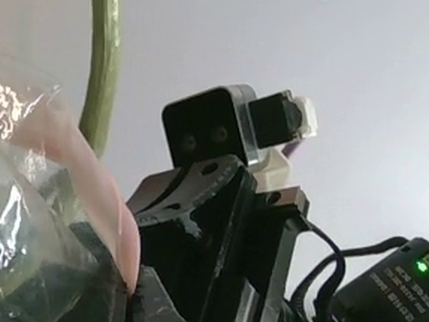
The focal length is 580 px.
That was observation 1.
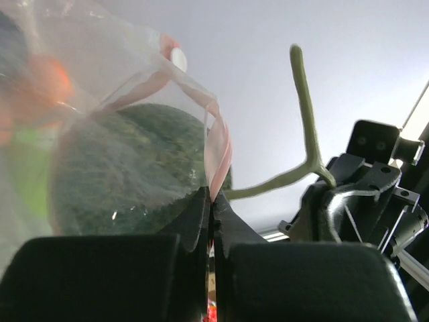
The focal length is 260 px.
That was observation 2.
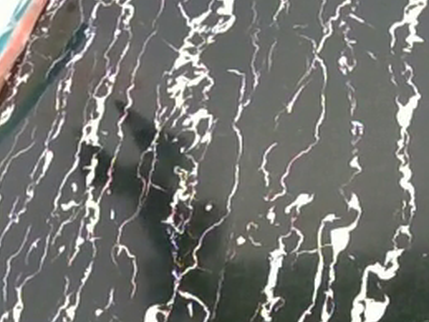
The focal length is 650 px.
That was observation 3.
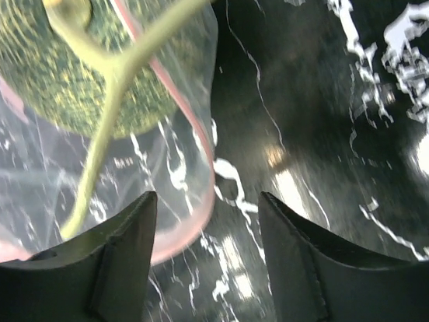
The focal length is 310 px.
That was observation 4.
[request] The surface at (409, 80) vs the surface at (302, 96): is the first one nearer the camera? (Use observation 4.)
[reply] yes
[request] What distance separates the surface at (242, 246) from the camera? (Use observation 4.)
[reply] The distance between the lens and the surface at (242, 246) is 9.4 inches.
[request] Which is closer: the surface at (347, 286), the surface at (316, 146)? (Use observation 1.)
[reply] In the comparison between the surface at (347, 286) and the surface at (316, 146), the closer to the camera is the surface at (347, 286).
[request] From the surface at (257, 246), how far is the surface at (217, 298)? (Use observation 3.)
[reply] The 3D distance between the surface at (257, 246) and the surface at (217, 298) comes to 1.9 inches.
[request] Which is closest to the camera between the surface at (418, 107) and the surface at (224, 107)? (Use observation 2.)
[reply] Of the surface at (224, 107) and the surface at (418, 107), the one nearer the lens is the surface at (224, 107).
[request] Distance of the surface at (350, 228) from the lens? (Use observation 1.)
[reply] The depth of the surface at (350, 228) is 27.1 inches.
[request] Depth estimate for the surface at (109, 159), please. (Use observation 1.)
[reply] The range from the camera to the surface at (109, 159) is 21.2 inches.
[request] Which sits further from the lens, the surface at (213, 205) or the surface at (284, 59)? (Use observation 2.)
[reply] Looking at the surface at (284, 59) and the surface at (213, 205), the one further back is the surface at (284, 59).
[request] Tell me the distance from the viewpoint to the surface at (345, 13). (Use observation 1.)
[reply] From where the picture was taken, the surface at (345, 13) is about 20.8 inches away.
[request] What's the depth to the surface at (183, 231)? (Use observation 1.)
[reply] Looking through the camera, the surface at (183, 231) is about 8.0 inches away.
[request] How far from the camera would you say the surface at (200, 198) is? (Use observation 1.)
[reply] The surface at (200, 198) sits 8.4 inches from the camera.
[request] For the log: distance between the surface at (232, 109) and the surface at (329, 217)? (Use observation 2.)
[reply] The distance separating the surface at (232, 109) and the surface at (329, 217) is roughly 14.6 inches.
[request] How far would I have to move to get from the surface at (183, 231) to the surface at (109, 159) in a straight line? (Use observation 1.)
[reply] The estimated distance from the surface at (109, 159) to the surface at (183, 231) is 13.7 inches.
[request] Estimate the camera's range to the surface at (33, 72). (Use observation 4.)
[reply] The estimated depth of the surface at (33, 72) from the camera is 5.6 inches.
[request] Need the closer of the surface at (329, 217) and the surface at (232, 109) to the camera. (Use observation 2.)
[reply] Measured from the camera, the closer of the surface at (329, 217) and the surface at (232, 109) is the surface at (329, 217).
